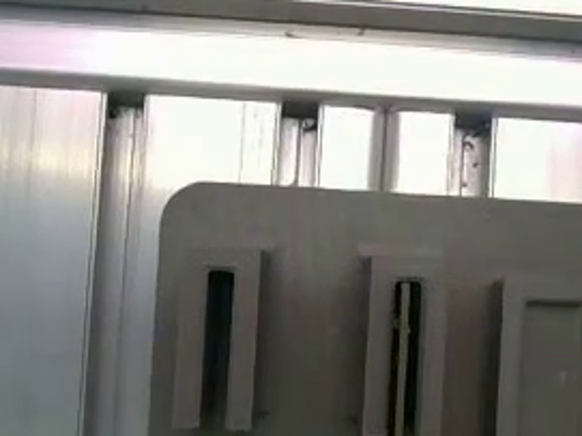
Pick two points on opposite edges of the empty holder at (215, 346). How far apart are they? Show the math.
True size ≈ 1.5 cm
Edge pixels: (176, 336), (256, 341)
Size in pixels = √((256 − 176)² + (341 − 336)²) = 80 px
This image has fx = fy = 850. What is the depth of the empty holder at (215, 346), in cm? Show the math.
Distance = focal length × true size / size in pixels = 850 × 1.5 / 80 = 15.9 cm
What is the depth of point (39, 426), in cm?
19.1
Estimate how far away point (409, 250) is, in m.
0.185
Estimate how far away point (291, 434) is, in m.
0.185
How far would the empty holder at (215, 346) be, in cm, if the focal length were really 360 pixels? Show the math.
Distance = focal length × true size / size in pixels = 360 × 1.5 / 80 = 6.8 cm
